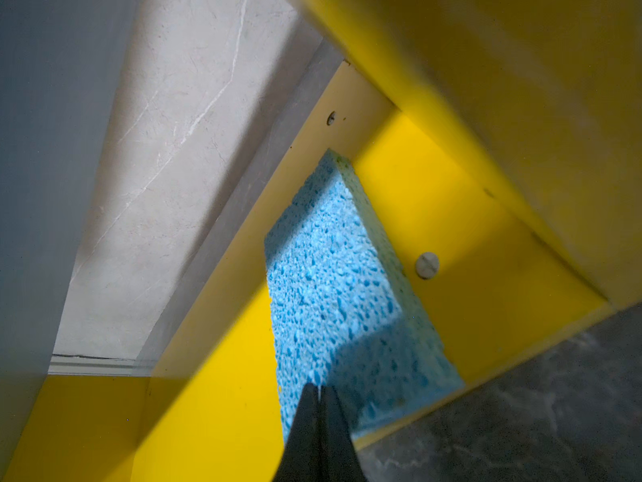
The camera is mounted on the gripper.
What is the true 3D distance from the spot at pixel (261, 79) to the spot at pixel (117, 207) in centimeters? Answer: A string stretched from the spot at pixel (261, 79) to the spot at pixel (117, 207) would measure 26.9 cm.
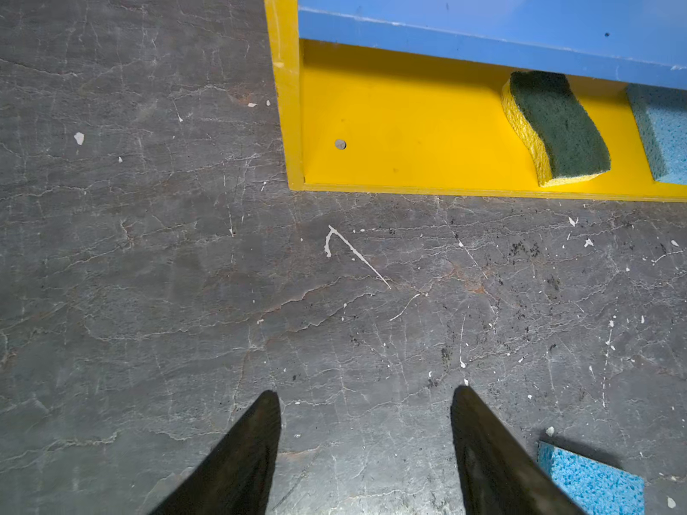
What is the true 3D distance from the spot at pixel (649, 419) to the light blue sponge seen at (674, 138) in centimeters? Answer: A string stretched from the spot at pixel (649, 419) to the light blue sponge seen at (674, 138) would measure 27.1 cm.
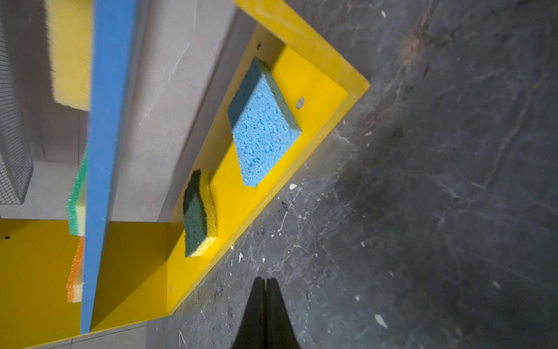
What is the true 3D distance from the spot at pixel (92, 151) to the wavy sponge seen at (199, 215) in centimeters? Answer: A string stretched from the spot at pixel (92, 151) to the wavy sponge seen at (199, 215) would measure 16.8 cm.
